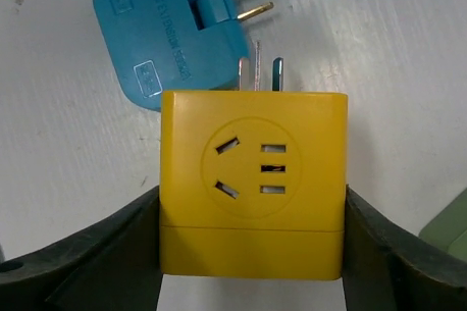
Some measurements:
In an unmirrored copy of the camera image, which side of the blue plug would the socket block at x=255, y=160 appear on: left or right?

right

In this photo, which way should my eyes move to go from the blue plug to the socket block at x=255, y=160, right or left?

right

